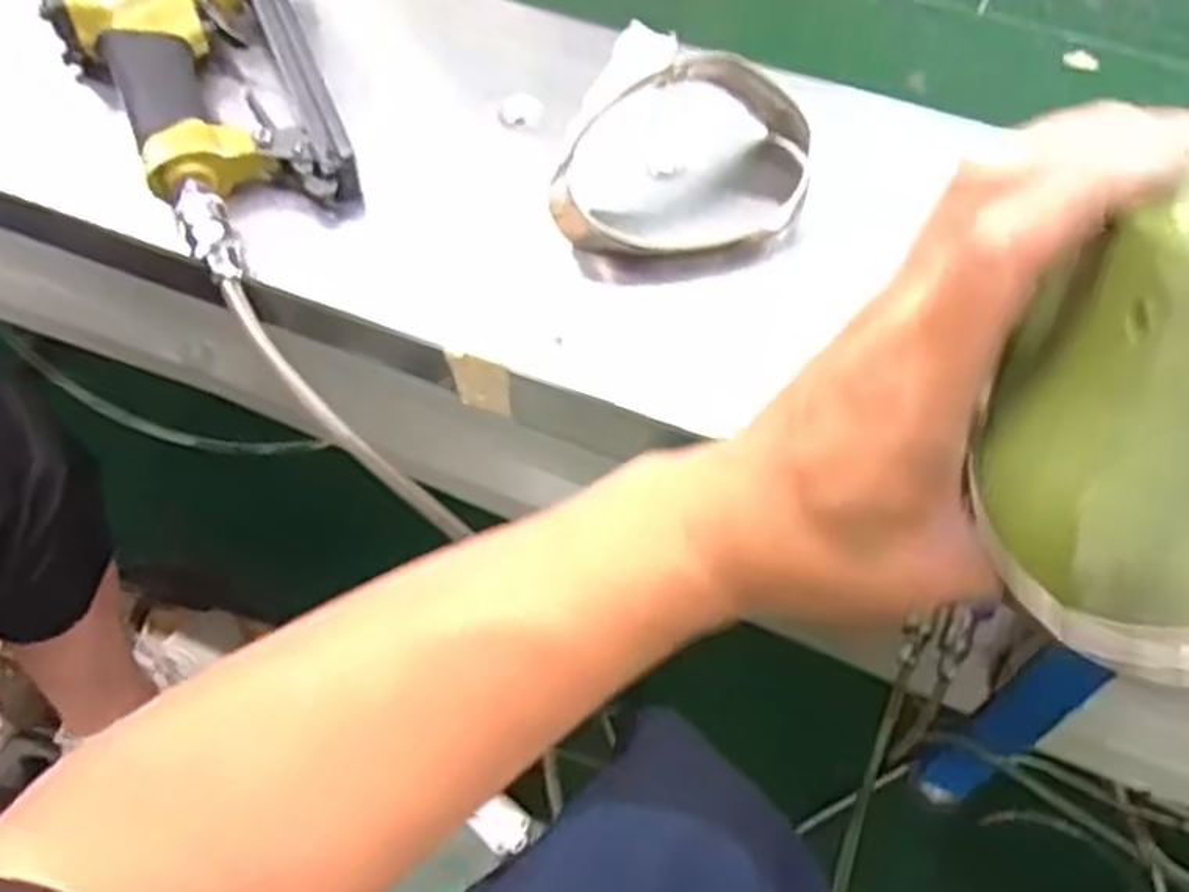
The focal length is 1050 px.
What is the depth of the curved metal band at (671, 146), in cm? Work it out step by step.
Edges: (551, 177), (810, 176)
Physical size: about 13.1 cm
Size in pixels = sqrt((810 - 551)^2 + (177 - 176)^2) = 259 px
Depth = focal length * physical size / size in pixels = 1050 * 13.1 / 259 = 53.1 cm
